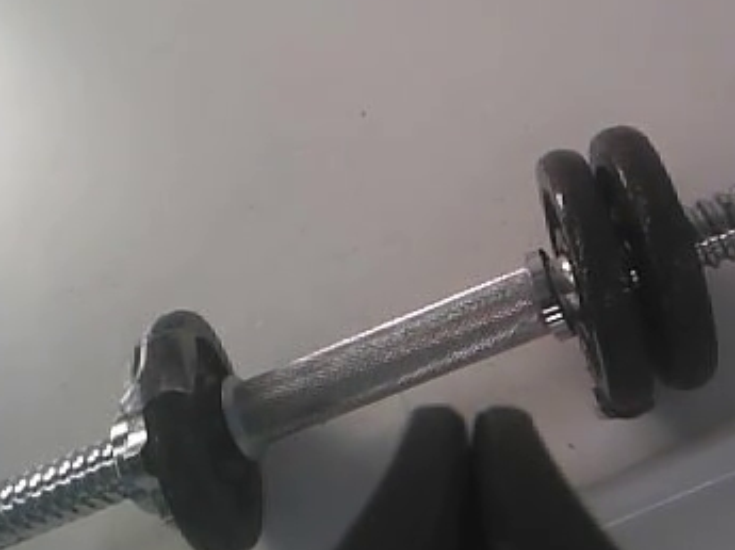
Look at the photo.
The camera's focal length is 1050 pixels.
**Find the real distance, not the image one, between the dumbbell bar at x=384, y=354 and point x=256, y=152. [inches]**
7.1

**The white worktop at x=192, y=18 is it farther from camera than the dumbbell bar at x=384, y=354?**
Yep

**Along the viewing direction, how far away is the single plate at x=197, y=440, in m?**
0.358

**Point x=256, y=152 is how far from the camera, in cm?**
53.2

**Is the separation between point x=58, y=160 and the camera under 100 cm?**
Yep

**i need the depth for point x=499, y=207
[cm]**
46.1

